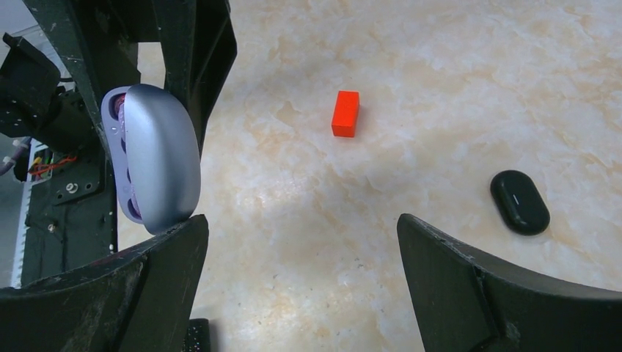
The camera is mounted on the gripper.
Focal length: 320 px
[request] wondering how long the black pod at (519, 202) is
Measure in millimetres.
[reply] about 65 millimetres
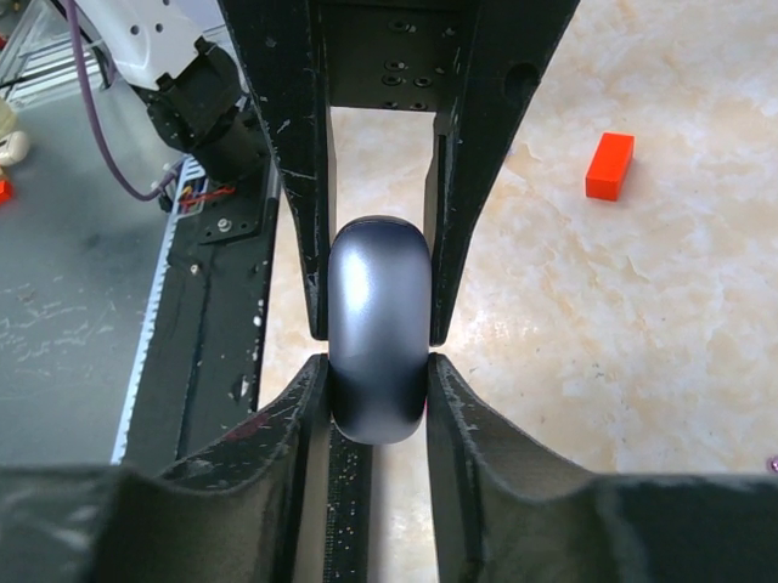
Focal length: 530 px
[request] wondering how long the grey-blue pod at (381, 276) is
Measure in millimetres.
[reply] about 58 millimetres
